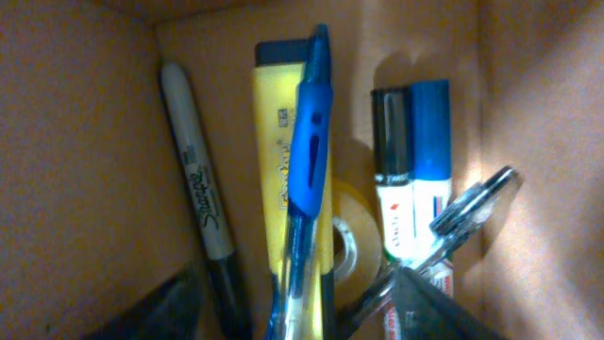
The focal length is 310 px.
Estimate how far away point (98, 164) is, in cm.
9.1
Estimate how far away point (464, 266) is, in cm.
14.3
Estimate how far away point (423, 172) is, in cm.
11.6
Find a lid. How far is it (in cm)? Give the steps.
Location: (428, 93)
Edges: (428, 81), (432, 179)
Apparent size = √((432 − 428)² + (179 − 81)²) = 98 px
True size ≈ 3.6 cm
Depth = focal length × true size / apparent size = 310 × 3.6 / 98 = 11.4 cm
